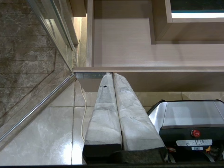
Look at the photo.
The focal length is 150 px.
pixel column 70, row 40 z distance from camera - 736 mm
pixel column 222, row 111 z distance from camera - 588 mm
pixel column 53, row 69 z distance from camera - 827 mm
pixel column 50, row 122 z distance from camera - 763 mm
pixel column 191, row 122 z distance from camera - 567 mm
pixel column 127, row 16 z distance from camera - 652 mm
